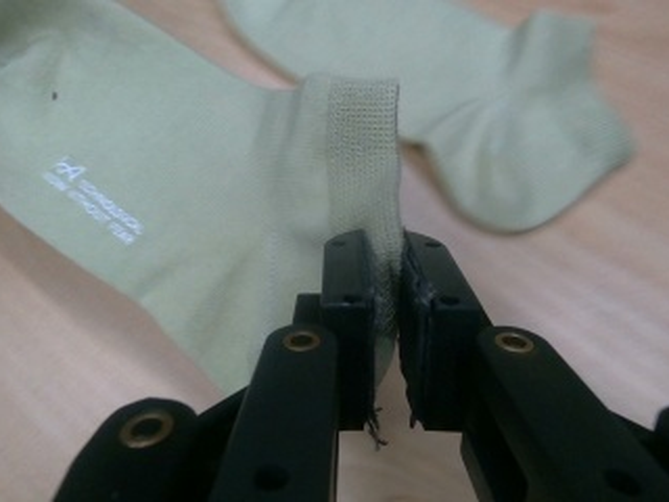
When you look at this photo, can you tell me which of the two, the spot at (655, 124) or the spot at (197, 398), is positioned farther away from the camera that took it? The spot at (655, 124) is deeper.
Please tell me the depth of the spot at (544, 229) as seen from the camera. 16.7 cm from the camera.
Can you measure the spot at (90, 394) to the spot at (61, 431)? 1.4 cm or so.
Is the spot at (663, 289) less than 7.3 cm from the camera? No
